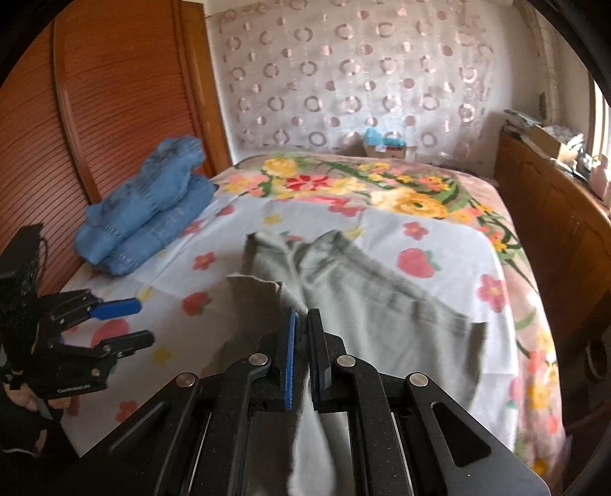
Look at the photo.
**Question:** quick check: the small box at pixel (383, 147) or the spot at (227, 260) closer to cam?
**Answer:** The spot at (227, 260) is closest.

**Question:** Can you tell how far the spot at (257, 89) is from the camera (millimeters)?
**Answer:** Roughly 1664 mm from the viewpoint.

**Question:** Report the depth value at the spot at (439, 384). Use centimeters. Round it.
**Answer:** About 14 cm from the camera.

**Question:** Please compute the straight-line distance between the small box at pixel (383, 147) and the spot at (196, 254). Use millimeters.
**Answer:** Best guess: 1662 mm.

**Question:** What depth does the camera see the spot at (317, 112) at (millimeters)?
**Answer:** 1684 mm.

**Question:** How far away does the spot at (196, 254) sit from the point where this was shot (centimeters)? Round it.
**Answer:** Its depth is about 30 cm.

